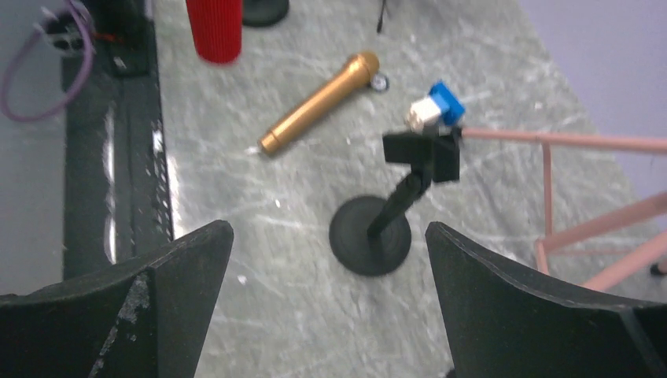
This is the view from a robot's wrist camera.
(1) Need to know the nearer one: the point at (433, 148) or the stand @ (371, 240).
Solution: the point at (433, 148)
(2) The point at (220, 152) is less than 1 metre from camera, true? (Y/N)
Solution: Y
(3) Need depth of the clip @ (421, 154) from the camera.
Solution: about 0.260 metres
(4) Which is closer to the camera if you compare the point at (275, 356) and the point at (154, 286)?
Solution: the point at (154, 286)
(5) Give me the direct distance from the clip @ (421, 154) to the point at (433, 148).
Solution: about 0.017 metres
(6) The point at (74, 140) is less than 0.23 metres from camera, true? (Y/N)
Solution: N
